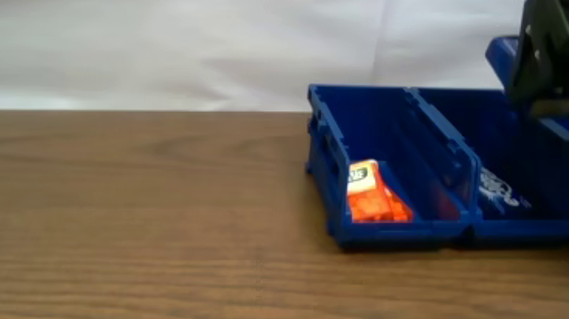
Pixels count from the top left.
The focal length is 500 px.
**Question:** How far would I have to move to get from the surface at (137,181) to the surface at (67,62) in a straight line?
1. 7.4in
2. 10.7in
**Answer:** 1.

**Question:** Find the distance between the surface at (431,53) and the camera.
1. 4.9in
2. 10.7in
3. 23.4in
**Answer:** 3.

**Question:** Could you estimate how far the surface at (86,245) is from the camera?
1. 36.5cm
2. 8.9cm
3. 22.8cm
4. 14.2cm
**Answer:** 1.

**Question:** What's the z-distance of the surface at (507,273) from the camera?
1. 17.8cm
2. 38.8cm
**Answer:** 2.

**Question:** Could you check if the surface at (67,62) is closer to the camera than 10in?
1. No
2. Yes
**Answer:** 1.

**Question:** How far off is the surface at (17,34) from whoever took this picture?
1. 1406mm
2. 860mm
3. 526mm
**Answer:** 3.

